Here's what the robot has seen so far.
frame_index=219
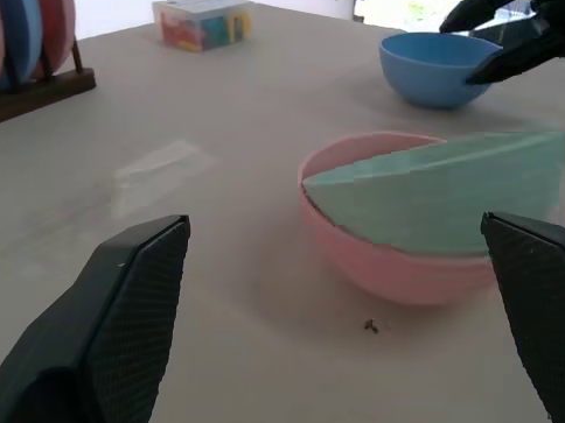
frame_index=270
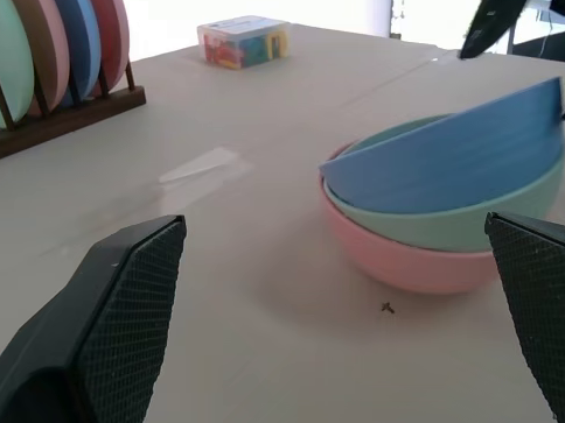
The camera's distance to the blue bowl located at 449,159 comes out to 0.209 m.
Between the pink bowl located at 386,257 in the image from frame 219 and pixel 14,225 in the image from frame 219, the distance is 0.257 m.
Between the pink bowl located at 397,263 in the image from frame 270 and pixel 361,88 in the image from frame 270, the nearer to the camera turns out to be the pink bowl located at 397,263 in the image from frame 270.
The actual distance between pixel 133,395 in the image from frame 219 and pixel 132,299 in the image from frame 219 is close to 0.015 m.
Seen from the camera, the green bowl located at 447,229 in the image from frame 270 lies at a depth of 0.221 m.
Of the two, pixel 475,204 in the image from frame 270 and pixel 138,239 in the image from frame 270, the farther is pixel 475,204 in the image from frame 270.
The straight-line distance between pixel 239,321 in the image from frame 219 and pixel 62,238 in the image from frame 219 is 0.144 m.
